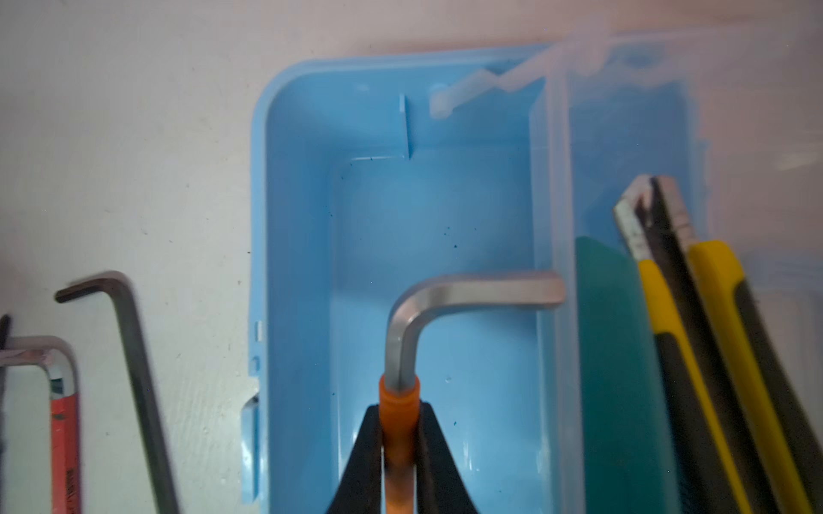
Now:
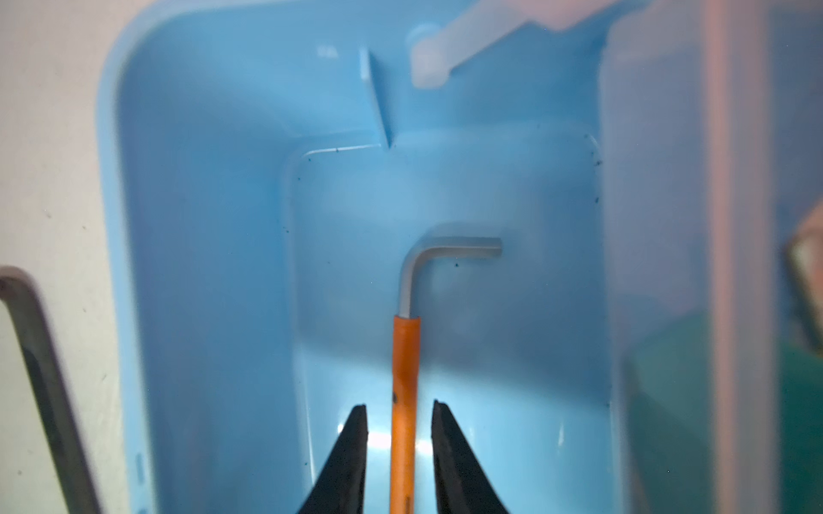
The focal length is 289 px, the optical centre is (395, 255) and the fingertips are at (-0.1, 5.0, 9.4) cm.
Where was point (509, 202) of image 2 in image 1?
[480, 196]
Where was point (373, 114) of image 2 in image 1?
[403, 134]
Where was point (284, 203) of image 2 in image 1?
[333, 196]
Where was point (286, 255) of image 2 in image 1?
[331, 234]
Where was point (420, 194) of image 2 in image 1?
[425, 190]
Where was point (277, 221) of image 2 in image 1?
[329, 208]
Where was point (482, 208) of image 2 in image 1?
[463, 201]
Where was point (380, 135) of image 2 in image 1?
[405, 149]
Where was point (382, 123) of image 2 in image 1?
[408, 141]
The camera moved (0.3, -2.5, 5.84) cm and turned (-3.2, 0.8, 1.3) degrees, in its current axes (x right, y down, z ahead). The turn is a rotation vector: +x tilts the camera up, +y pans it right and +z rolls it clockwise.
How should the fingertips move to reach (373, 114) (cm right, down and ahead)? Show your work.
Match in image 1: (403, 134)
Lens distortion: small, but non-square pixels can throw off triangulation
Depth: about 10.7 cm
Right of the camera: about -0.8 cm
Down from the camera: about -4.9 cm
From the fingertips = (right, down, depth) - fingertips = (-0.8, -4.9, 10.7) - (-0.1, 5.0, 9.4) = (-0.7, -9.9, 1.3) cm
Between the fingers? no
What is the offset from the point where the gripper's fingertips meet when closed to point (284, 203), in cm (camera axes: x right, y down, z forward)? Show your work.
Match in image 1: (333, 196)
Lens distortion: small
Without the rotation = (333, 196) rotated by (3.2, -0.8, -1.3) degrees = (326, 180)
Disparity in x = 326 - 284 = 42 px
Pixels from centre = 326 - 395 = -69 px
Depth = (focal length * move right - pixels from centre * move ahead) / disparity = (289 * 0.3 - (-69) * 5.84) / 42 = (86.7 - (-402.96)) / 42 = 489.66 / 42 = 11.7 cm
Right of the camera = (x - centre x) * depth / focal length = (284 - 395) * 11.7 / 289 = -4.5 cm
Down from the camera = (y - centre y) * depth / focal length = (203 - 255) * 11.7 / 289 = -2.1 cm
From the fingertips = (right, down, depth) - fingertips = (-4.5, -2.1, 11.7) - (-0.1, 5.0, 9.4) = (-4.4, -7.1, 2.3) cm
Between the fingers? no
